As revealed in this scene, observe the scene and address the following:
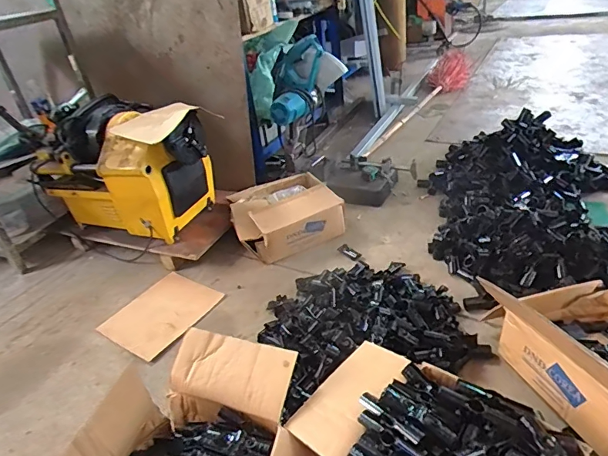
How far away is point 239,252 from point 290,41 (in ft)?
3.699

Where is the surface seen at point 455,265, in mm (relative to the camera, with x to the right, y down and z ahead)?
(455, 112, 1285)

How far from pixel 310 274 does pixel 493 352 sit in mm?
567

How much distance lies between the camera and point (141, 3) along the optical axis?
180.5 centimetres

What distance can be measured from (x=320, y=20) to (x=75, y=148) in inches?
69.10

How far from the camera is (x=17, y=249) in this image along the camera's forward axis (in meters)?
1.730

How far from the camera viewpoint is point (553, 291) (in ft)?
3.355

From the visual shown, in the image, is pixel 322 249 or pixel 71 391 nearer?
pixel 71 391

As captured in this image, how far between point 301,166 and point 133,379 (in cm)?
132.9

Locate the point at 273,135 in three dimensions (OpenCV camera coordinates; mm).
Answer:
(-146, -435, 2029)

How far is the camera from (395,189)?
1.777 metres

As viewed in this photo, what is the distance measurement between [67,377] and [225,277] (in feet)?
1.720

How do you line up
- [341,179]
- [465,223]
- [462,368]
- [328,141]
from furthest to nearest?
[328,141]
[341,179]
[465,223]
[462,368]

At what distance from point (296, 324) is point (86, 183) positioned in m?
0.959

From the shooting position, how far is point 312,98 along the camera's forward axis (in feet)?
5.680

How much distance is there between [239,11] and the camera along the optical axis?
5.157ft

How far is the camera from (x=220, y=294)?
4.393 feet

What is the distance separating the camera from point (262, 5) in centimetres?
172.4

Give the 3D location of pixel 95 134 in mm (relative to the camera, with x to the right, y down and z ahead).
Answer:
(-714, -321, 1473)

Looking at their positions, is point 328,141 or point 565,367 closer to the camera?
point 565,367

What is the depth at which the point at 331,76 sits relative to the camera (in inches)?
65.61

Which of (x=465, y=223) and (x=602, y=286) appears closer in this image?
(x=602, y=286)

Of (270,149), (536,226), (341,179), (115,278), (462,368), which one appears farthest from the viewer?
(270,149)
